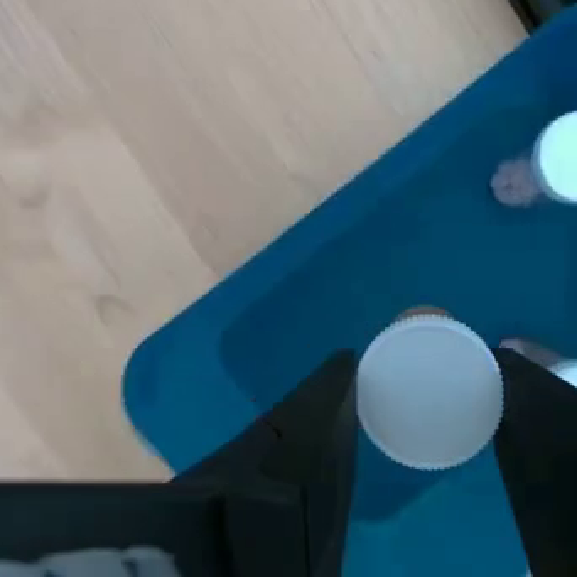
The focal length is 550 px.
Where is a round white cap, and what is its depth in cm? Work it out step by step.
Location: (427, 390)
Endpoints: (429, 314), (429, 469)
Apparent size = 469 − 314 = 155 px
Actual size ≈ 2.6 cm
Distance from the camera = focal length × actual size ÷ apparent size = 550 × 2.6 ÷ 155 = 9.2 cm
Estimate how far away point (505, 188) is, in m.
0.21
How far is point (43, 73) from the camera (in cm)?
20.9
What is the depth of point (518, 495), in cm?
8.7
